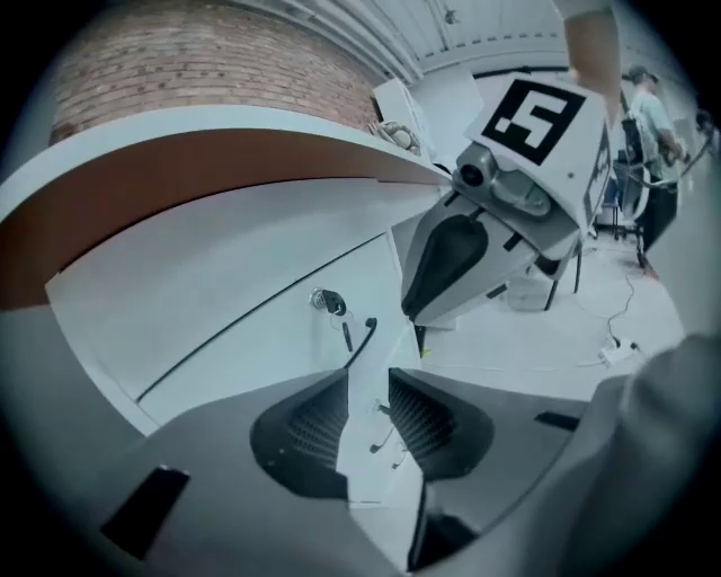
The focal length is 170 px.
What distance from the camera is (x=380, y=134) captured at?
0.188m

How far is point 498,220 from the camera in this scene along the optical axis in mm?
98

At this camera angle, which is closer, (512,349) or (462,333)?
(512,349)

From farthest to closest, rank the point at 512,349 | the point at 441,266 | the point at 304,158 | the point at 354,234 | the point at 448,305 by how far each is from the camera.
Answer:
1. the point at 512,349
2. the point at 354,234
3. the point at 441,266
4. the point at 448,305
5. the point at 304,158

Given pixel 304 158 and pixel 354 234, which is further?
pixel 354 234

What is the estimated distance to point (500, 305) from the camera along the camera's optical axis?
32.41 inches

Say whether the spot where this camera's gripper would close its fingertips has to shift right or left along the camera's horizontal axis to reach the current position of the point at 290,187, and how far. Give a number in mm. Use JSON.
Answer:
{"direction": "left", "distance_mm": 65}

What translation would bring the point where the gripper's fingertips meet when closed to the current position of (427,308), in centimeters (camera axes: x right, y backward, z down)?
(4.3, -2.0, -3.7)

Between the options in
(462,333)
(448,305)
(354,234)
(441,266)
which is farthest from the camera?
(462,333)

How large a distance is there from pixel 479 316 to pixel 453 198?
0.931 meters

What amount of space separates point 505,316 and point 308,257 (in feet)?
3.419

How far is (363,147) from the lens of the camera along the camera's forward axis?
0.100 m

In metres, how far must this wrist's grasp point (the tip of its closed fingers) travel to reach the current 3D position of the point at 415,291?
0.071

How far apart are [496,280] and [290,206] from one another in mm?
153

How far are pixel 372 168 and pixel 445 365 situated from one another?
84.1 centimetres

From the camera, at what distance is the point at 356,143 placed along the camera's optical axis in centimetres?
9.1

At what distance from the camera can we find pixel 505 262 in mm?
89

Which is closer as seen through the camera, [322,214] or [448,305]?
[448,305]

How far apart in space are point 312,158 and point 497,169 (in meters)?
0.124

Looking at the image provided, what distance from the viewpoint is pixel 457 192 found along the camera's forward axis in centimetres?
13.2

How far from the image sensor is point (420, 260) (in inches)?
5.82

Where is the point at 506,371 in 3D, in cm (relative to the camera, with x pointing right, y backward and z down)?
(61.6, -56.6, 36.1)

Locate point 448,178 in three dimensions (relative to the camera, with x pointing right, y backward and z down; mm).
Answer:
(233, -392, -299)

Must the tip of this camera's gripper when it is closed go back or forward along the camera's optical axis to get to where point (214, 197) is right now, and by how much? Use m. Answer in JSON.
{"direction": "back", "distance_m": 0.035}

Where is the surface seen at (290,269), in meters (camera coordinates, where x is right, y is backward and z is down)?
(-0.055, -0.122, -0.014)

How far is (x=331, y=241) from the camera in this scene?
154 mm

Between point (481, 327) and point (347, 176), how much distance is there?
37.41 inches
